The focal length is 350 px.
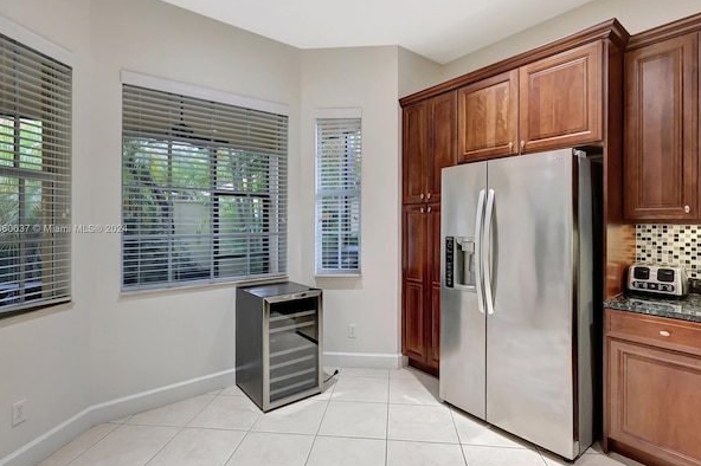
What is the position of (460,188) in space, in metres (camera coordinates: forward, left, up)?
(2.43, -0.77, 0.31)

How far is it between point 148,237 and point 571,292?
279 cm

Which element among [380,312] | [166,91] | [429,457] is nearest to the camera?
[429,457]

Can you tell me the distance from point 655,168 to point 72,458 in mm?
3778

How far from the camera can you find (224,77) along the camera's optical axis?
2865mm

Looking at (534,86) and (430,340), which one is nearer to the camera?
(534,86)

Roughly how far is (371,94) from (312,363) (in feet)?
8.00

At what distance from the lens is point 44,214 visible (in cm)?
208

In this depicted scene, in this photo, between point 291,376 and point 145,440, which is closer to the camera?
point 145,440

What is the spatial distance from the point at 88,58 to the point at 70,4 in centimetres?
30

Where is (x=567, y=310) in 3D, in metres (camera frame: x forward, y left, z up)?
(1.91, -1.20, -0.43)

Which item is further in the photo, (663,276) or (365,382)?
(365,382)

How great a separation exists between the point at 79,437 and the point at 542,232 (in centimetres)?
312

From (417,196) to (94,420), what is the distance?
114 inches

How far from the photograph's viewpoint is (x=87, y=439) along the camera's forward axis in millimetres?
2219

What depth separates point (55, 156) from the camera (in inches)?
84.4

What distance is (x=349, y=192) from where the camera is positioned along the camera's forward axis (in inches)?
129

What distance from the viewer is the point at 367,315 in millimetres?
3270

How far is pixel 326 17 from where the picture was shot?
2.74m

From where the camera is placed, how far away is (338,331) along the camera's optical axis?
330 centimetres

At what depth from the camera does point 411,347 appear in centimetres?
318

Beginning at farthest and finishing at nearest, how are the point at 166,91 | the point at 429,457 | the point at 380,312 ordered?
1. the point at 380,312
2. the point at 166,91
3. the point at 429,457

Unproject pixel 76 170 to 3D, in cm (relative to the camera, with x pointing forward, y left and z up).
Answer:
(223, 174, 40)
